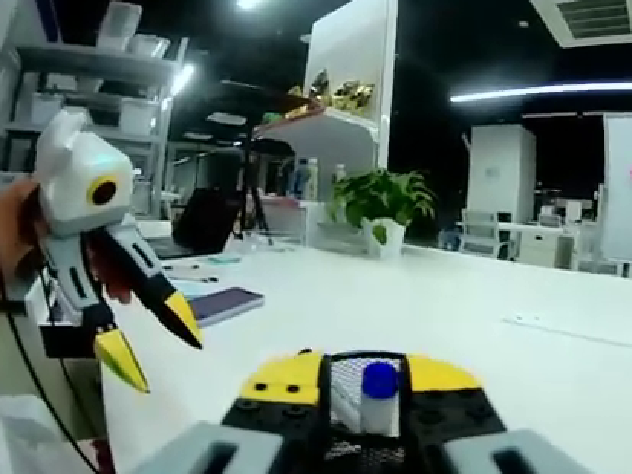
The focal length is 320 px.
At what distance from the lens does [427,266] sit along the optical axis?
0.964 meters

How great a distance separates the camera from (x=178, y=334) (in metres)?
0.251

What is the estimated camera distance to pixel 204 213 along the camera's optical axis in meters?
1.077

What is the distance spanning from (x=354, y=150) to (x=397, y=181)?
53.7cm

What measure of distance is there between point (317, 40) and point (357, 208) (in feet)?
4.488

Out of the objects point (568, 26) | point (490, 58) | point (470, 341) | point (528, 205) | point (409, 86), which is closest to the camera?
point (470, 341)

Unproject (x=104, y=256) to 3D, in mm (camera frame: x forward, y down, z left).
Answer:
(234, 22, 183)

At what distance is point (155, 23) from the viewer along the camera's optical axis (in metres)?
2.864

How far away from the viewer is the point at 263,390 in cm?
8.6

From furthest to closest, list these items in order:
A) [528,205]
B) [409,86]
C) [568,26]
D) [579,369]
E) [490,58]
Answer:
[528,205]
[409,86]
[490,58]
[568,26]
[579,369]

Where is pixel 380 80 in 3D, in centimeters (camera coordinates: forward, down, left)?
(134.1, -72.4, -28.2)

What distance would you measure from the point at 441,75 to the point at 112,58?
376.6 centimetres

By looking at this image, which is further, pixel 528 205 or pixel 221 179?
pixel 221 179

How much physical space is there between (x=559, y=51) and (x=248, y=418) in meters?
3.763

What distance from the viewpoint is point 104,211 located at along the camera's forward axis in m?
0.210

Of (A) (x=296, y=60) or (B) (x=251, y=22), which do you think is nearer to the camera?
(B) (x=251, y=22)

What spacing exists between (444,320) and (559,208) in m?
5.671

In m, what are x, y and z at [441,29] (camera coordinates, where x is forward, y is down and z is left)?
(2.533, -2.057, -1.187)

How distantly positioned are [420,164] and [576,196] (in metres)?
2.982

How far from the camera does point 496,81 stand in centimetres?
337.5

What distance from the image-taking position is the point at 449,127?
208.97 inches

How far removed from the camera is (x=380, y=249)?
3.558 ft

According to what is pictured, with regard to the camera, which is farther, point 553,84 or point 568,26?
point 553,84
